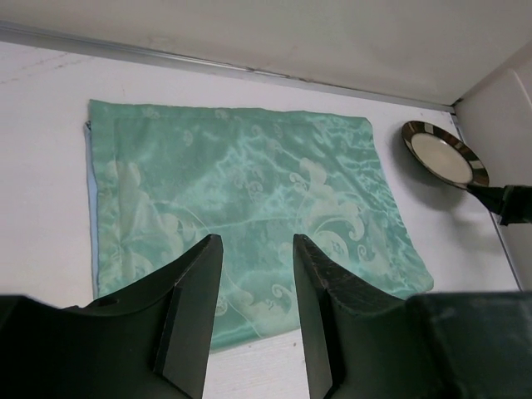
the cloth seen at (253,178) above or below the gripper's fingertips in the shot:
above
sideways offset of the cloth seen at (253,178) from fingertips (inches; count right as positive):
-0.7
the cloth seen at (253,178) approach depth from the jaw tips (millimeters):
300
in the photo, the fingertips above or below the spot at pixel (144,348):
above
